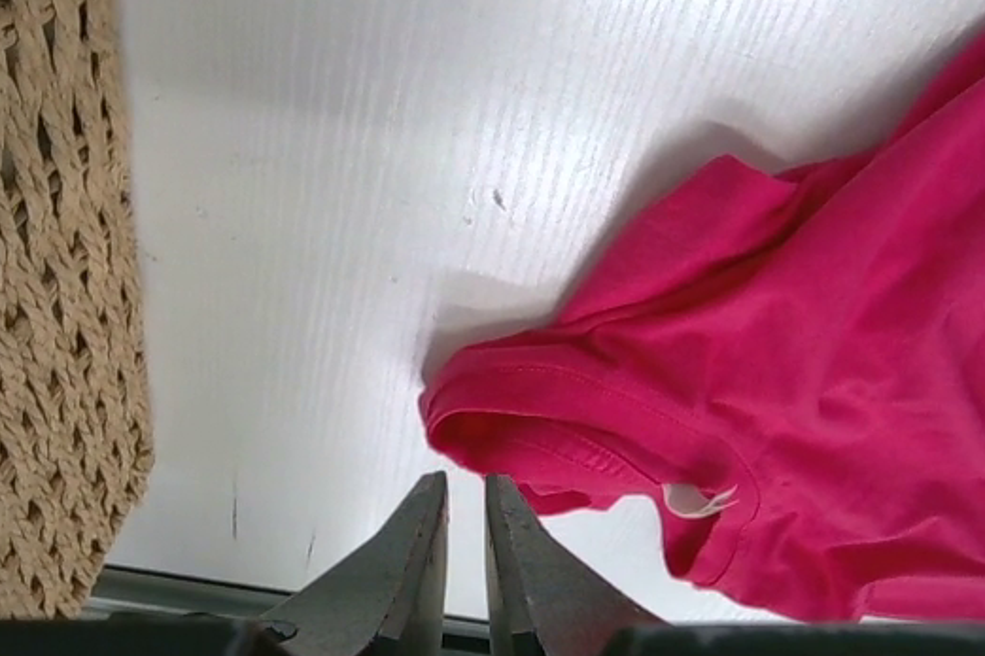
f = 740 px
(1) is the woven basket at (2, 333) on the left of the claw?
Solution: yes
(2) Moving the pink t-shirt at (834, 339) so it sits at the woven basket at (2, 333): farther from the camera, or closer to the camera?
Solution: closer
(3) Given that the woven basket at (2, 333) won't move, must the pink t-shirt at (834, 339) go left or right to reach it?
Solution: left
